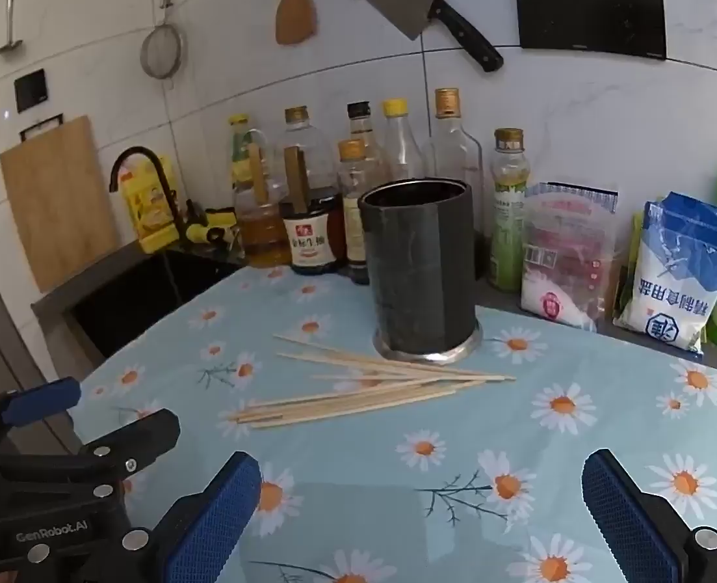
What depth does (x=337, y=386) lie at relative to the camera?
0.392 m

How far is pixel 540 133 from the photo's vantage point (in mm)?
428

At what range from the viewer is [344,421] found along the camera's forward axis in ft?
1.142

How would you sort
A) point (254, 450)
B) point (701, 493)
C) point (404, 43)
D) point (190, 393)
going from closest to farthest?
point (701, 493) → point (254, 450) → point (190, 393) → point (404, 43)

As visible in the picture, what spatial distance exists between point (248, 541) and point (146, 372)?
0.313m

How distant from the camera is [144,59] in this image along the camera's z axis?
0.776 meters

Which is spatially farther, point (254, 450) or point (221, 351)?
point (221, 351)

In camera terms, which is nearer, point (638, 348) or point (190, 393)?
point (638, 348)

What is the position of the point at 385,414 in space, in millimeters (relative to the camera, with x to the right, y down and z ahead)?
(23, 109, 346)

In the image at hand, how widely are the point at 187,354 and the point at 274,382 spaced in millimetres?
160

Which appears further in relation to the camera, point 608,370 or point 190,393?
point 190,393

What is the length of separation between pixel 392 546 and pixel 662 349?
13.65 inches

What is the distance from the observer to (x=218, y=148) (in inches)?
34.12

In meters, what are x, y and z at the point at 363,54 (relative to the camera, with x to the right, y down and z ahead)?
(-0.006, -0.358, 0.530)

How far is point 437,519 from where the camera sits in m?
0.243

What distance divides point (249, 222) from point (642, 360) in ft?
2.003

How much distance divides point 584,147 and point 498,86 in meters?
0.129

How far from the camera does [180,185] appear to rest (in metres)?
1.046

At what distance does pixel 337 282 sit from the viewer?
594 millimetres

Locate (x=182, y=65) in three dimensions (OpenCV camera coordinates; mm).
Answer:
(-455, -570, 817)

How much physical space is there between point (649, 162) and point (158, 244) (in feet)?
3.407

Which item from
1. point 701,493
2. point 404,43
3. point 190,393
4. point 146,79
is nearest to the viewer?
point 701,493

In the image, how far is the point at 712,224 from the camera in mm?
288
